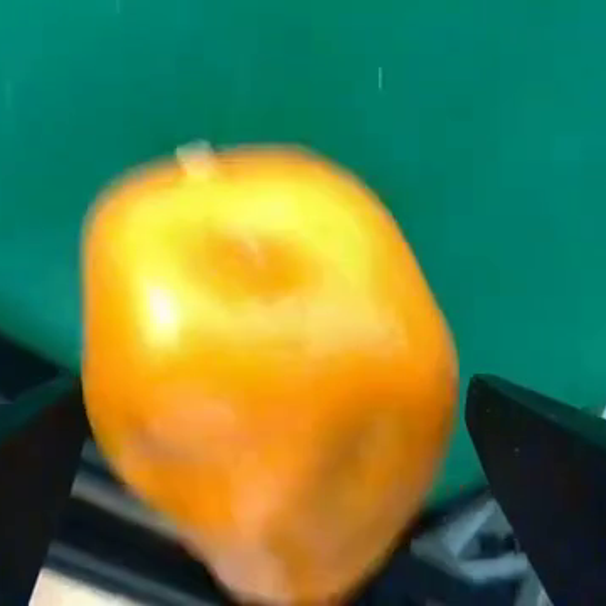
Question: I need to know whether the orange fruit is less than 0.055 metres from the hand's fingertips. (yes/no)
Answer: Yes

